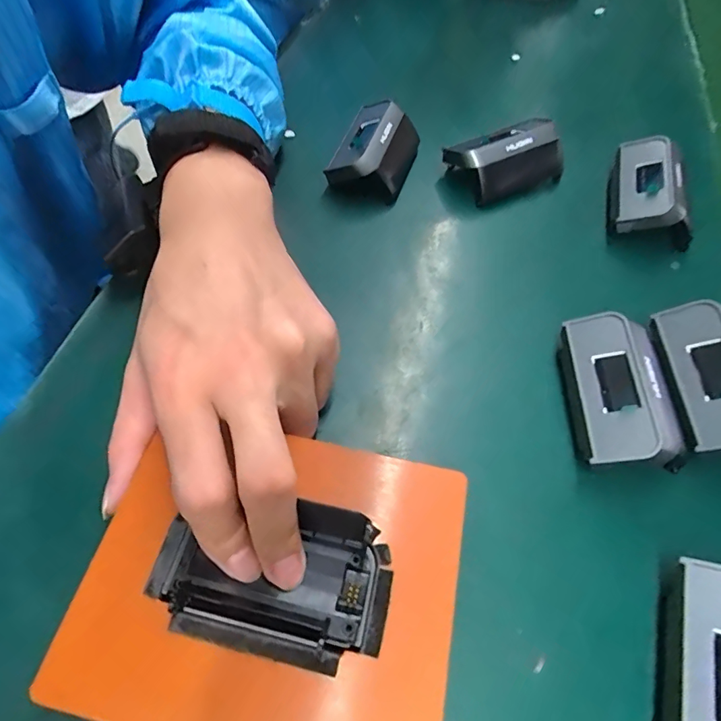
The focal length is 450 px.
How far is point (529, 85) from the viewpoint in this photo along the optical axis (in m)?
0.64

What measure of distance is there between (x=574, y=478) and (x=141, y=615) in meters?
0.19

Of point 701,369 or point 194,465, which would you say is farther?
point 701,369

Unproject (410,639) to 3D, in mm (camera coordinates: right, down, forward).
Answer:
(17, 98, 158)

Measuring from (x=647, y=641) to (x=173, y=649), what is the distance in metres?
0.18

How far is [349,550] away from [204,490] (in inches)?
2.48

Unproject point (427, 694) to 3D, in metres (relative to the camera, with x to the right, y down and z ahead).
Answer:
(0.022, 0.110, 0.149)

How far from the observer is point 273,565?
167mm

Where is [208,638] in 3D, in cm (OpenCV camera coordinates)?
(-5.4, 9.9, 16.1)

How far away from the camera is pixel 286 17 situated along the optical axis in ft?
1.56

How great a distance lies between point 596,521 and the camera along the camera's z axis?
0.20m

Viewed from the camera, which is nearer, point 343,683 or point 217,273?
point 343,683

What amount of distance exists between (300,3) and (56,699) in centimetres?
58.0

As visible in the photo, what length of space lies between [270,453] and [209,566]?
0.202 ft

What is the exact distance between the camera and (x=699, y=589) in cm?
16.7

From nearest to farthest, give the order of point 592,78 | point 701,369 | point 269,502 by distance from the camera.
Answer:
point 269,502 < point 701,369 < point 592,78

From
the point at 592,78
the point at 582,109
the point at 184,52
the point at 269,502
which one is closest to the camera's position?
the point at 269,502

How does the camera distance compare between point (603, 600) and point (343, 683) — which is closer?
point (343, 683)

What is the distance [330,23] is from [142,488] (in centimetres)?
54.4

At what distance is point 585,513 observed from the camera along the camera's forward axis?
203mm

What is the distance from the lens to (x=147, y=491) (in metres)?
0.18

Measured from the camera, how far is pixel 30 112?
22.5 cm

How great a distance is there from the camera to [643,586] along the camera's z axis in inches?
7.25
